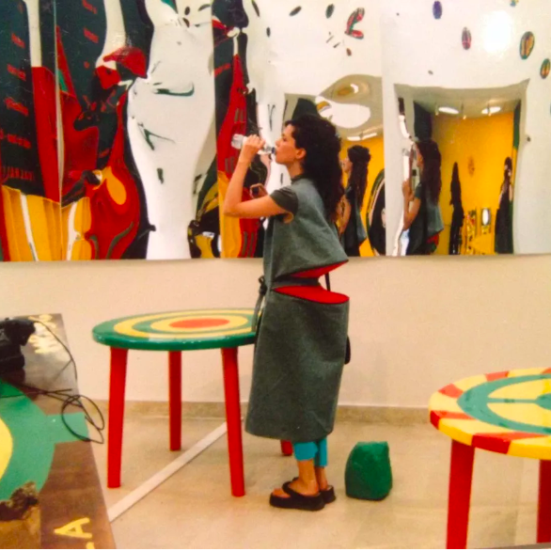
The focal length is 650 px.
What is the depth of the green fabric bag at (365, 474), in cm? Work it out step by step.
Edges: (370, 441), (370, 501)
Real size: about 18.5 cm
Apparent size = 501 - 441 = 60 px
Distance = focal length * real size / apparent size = 650 * 18.5 / 60 = 200.4 cm
